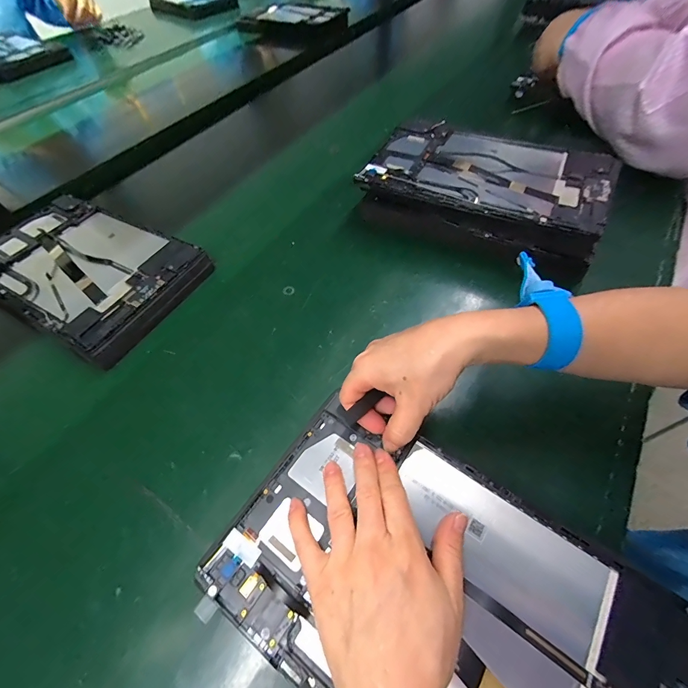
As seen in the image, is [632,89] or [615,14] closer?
[632,89]

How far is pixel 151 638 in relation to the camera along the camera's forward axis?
0.20 m

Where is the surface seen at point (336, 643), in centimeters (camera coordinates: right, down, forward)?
(-0.4, 14.4, 16.5)

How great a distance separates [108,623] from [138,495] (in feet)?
0.24

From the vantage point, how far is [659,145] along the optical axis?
1.207 ft

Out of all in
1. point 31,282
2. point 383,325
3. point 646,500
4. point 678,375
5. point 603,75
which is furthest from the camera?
point 646,500

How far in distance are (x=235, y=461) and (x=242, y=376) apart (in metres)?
0.08

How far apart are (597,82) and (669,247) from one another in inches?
8.40

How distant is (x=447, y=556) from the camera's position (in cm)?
18.7

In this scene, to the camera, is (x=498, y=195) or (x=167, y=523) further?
(x=498, y=195)

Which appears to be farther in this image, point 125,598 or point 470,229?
point 470,229

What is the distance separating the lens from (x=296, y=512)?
8.29 inches

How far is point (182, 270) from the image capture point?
353 millimetres

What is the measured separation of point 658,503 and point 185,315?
2.037 feet

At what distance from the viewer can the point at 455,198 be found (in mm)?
337

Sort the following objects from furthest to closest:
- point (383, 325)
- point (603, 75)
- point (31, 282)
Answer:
point (603, 75) → point (31, 282) → point (383, 325)

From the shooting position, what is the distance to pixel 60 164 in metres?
1.07

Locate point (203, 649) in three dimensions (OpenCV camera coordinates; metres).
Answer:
(-0.083, 0.180, 0.201)

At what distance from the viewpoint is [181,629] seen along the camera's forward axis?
206 mm

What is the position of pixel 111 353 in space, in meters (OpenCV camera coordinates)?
(-0.212, 0.009, 0.311)

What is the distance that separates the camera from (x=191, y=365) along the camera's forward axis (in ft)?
1.02

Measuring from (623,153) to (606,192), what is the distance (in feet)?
0.42

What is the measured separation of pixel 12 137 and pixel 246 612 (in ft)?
4.41
